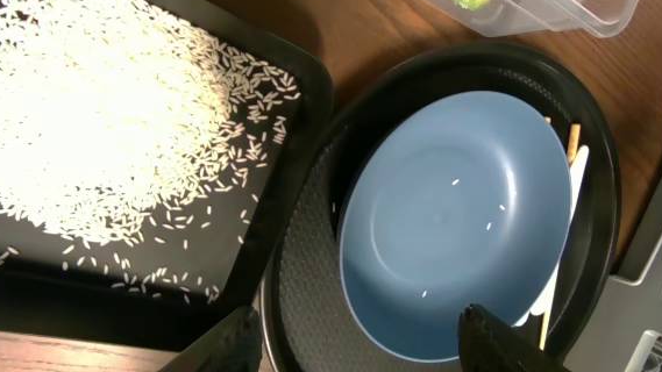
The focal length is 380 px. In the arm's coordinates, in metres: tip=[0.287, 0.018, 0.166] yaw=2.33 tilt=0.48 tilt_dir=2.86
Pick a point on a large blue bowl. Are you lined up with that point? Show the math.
Large blue bowl: pixel (455, 217)
Going straight down, the gripper lands at: (253, 189)
Error right in the picture ≈ 0.163 m
Error up in the picture ≈ -0.037 m
Picture right, in the arm's axes = (cos(yaw), sin(yaw)) = (cos(2.33), sin(2.33)) = (-0.688, 0.725)
Picture up, in the arm's axes = (-sin(yaw), cos(yaw)) = (-0.725, -0.688)
Move = error right × picture right + error up × picture up = 0.163 × (-0.688, 0.725) + (-0.037) × (-0.725, -0.688) = (-0.085, 0.144) m
Goal = tip + move = (0.287, 0.018) + (-0.085, 0.144) = (0.202, 0.162) m
Distance to move = √((-0.085)² + 0.144²) = 0.167 m
Lined up (within 0.02 m)? 0.167 ≥ 0.02, so no
